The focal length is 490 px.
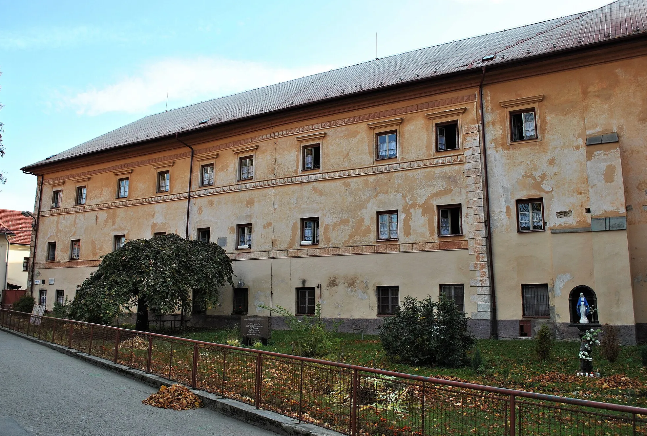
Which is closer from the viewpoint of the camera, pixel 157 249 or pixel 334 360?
pixel 334 360

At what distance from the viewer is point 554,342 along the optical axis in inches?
608

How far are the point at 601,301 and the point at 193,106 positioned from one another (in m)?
27.5

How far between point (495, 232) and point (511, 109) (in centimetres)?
478

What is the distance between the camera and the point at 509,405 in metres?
5.56

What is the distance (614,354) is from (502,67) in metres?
11.2

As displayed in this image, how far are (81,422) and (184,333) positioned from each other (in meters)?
13.9

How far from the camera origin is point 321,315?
69.3 ft

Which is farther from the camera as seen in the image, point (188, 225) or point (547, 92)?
point (188, 225)

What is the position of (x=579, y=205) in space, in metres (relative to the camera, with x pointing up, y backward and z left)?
(0.43, -17.03, -8.98)

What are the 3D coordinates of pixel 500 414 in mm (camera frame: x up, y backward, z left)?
(-2270, -5640, -2047)

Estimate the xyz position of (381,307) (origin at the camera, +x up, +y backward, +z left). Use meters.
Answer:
(-3.67, -19.96, -2.36)

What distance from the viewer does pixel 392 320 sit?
13.6m

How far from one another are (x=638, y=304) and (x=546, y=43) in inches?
402

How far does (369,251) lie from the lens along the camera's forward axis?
66.9ft

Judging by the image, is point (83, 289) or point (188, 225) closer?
point (83, 289)

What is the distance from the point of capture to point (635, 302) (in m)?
16.1

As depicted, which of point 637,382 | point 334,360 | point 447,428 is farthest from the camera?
point 334,360

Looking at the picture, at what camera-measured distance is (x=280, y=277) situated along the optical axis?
2249cm

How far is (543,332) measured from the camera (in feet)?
43.3

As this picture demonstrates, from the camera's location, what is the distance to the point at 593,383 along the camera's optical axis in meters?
10.4

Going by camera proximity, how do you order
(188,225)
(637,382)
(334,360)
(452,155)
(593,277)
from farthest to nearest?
(188,225) > (452,155) > (593,277) > (334,360) > (637,382)

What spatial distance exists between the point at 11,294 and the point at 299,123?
101 ft
